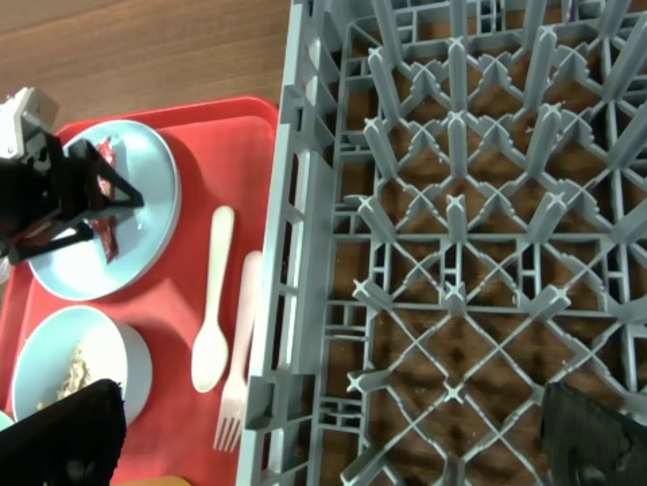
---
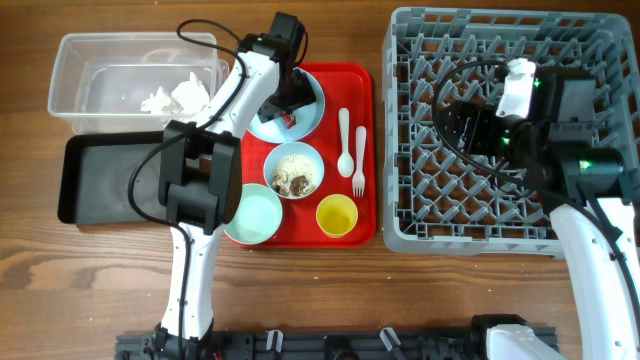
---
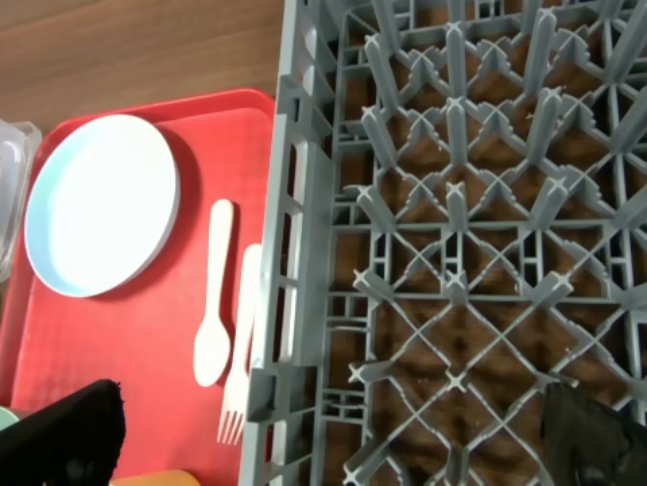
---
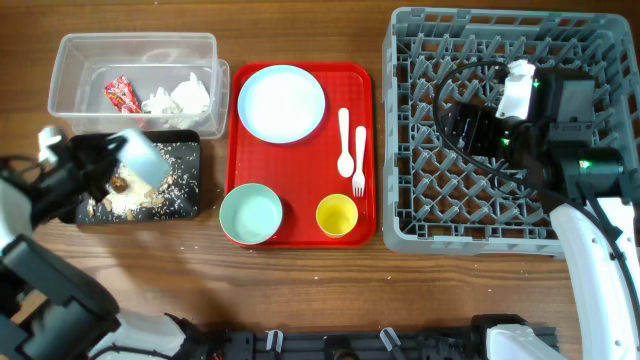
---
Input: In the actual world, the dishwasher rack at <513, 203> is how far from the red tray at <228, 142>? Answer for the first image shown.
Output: 10.2 inches
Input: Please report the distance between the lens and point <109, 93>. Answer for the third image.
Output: 19.2 inches
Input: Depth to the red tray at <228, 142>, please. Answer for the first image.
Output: 16.5 inches
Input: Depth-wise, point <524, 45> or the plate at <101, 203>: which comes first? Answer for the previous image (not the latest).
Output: point <524, 45>
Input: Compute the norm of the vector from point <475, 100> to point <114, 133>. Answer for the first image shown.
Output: 13.8 inches
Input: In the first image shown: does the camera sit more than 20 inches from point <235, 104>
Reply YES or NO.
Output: NO
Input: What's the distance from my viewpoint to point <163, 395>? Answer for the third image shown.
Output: 14.7 inches
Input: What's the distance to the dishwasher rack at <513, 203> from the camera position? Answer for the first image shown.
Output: 12.5 inches
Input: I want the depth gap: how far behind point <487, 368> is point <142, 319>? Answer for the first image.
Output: 4.0 inches
